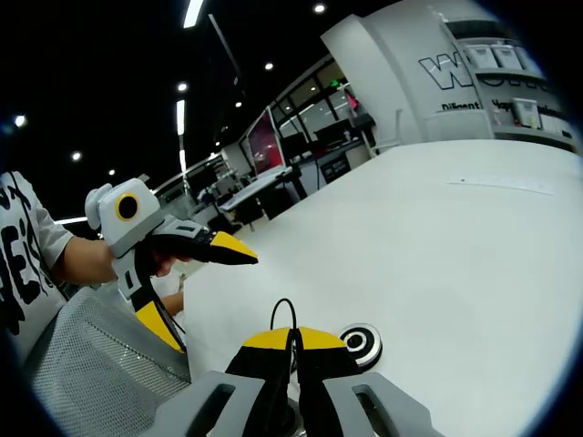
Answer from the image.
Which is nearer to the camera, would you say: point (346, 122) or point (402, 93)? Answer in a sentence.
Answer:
Of point (346, 122) and point (402, 93), the camera is closer to point (402, 93).
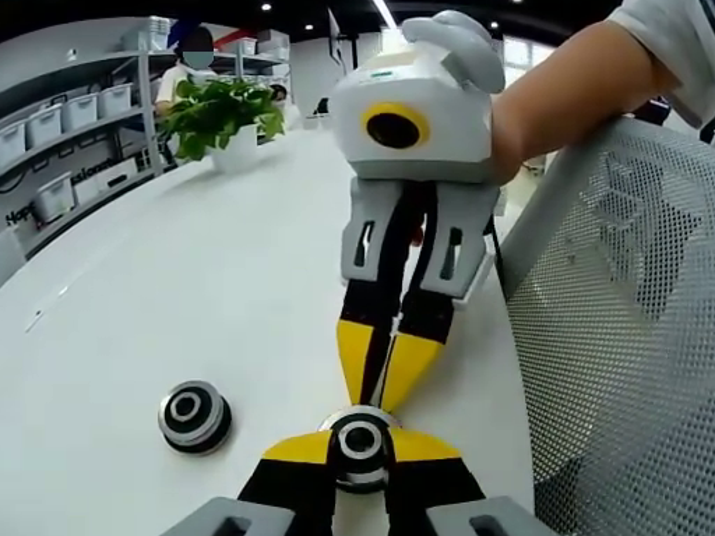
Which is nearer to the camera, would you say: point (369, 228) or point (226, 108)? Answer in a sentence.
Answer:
Of point (369, 228) and point (226, 108), the camera is closer to point (369, 228).
